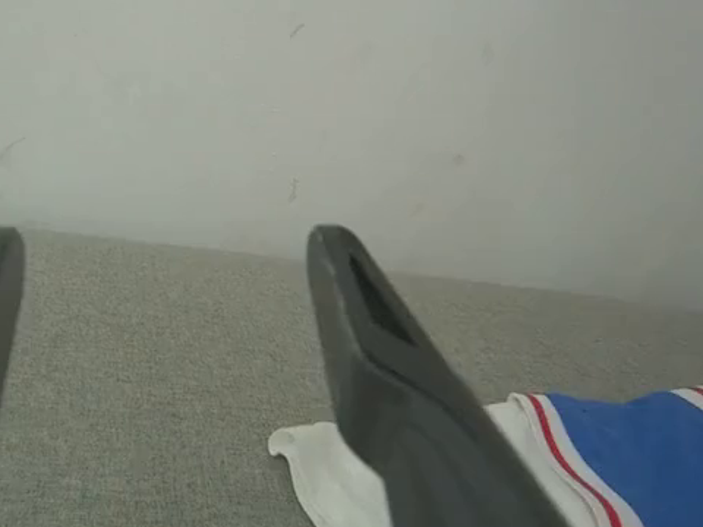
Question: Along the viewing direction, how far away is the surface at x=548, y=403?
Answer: Estimated at 36.2 cm.

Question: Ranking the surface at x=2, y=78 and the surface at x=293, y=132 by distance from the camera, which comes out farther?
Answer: That's the surface at x=293, y=132.

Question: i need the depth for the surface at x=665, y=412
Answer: 36.0 cm or so.

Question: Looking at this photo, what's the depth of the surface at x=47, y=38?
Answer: Estimated at 46.9 cm.

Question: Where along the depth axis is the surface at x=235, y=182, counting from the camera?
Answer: It's roughly 56.7 cm from the lens.

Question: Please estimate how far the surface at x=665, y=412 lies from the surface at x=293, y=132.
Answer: It comes to 30.7 cm.

